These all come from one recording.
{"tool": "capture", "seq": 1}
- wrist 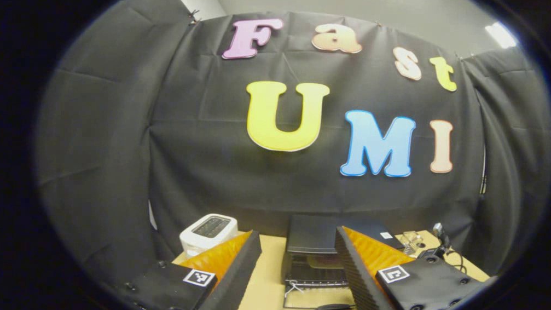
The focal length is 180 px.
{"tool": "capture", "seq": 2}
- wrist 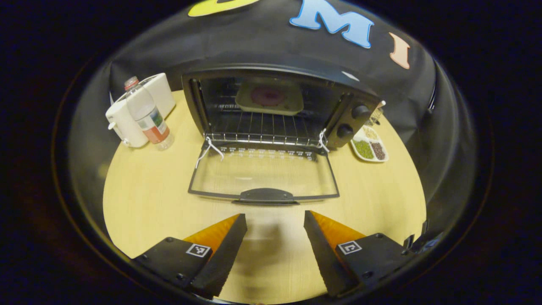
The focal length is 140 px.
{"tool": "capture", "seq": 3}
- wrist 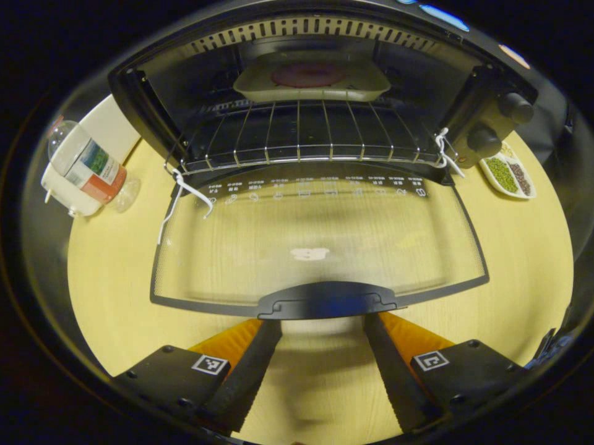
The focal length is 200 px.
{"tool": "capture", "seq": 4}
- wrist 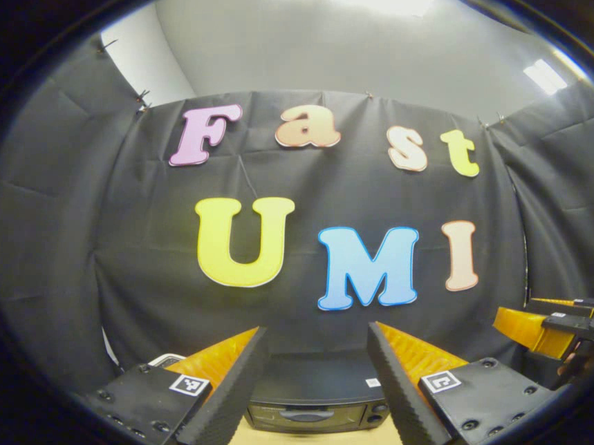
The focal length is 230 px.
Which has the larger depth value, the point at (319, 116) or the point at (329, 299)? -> the point at (319, 116)
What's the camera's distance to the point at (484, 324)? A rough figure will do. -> 62 centimetres
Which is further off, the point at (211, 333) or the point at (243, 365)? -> the point at (211, 333)
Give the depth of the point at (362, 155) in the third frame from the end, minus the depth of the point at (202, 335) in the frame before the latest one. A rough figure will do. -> 16 centimetres
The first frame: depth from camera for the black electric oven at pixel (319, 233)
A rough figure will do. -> 47 centimetres
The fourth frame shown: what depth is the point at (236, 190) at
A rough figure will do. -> 76 centimetres
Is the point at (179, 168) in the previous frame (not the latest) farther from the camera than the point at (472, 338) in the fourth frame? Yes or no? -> no
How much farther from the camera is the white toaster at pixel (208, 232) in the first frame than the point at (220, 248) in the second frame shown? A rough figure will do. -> 41 centimetres
